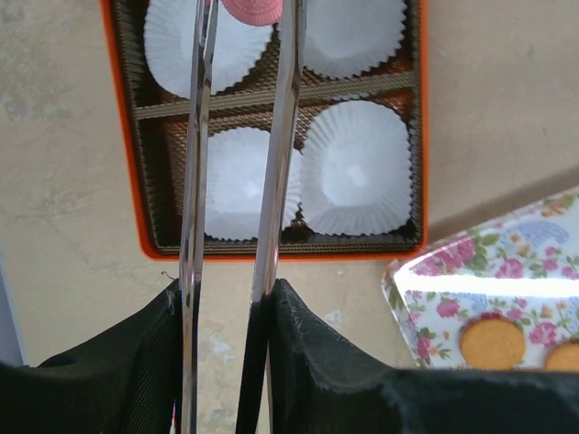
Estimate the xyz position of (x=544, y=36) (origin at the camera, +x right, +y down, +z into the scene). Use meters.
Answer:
(0.160, -0.114, 0.261)

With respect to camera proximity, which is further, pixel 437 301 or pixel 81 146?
pixel 81 146

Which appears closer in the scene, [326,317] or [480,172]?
[480,172]

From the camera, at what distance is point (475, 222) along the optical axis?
294 millimetres

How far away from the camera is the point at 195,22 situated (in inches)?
10.95

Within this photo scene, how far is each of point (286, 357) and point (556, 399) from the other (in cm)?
5.5

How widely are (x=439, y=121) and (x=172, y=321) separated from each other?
0.806 feet

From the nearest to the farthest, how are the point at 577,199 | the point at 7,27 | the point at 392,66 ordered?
the point at 392,66
the point at 577,199
the point at 7,27

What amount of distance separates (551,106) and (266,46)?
0.191m

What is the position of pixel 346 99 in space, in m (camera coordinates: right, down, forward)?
(0.039, -0.081, 0.278)

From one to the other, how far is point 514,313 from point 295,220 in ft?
0.569

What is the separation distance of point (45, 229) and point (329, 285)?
27.6 centimetres

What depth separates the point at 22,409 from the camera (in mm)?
37

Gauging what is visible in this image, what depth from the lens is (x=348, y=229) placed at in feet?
0.930

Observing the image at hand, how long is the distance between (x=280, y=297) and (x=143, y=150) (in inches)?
7.99

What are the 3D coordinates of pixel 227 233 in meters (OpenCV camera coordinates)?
(-0.048, 0.013, 0.300)

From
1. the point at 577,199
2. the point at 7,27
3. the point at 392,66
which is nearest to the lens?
the point at 392,66

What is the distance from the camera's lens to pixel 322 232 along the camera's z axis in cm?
28.6

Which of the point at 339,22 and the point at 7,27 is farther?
the point at 7,27

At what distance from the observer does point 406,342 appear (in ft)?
1.061

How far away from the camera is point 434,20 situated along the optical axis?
26.9 cm

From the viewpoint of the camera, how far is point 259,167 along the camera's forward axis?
1.005 ft

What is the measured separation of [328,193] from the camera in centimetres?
30.1
